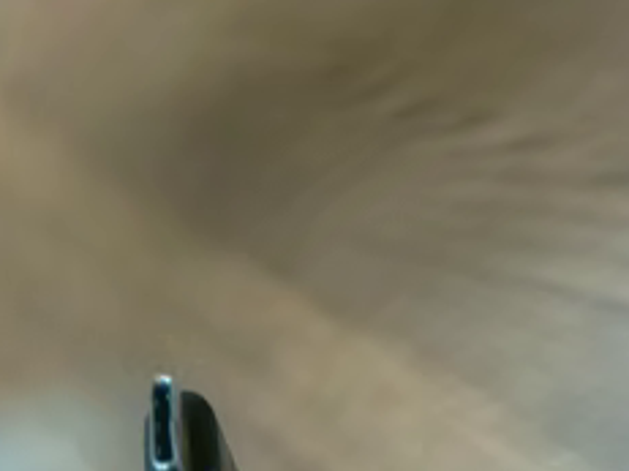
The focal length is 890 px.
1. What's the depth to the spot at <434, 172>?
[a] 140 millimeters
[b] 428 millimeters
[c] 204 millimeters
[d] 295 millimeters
b
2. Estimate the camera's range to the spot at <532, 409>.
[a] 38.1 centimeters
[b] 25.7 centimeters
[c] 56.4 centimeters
a
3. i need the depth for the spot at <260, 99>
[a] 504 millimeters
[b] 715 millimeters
a
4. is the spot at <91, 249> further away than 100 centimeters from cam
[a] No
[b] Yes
a
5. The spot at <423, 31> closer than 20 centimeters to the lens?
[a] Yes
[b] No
b
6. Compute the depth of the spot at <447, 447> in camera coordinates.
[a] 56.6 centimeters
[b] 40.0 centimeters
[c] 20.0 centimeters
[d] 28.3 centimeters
b
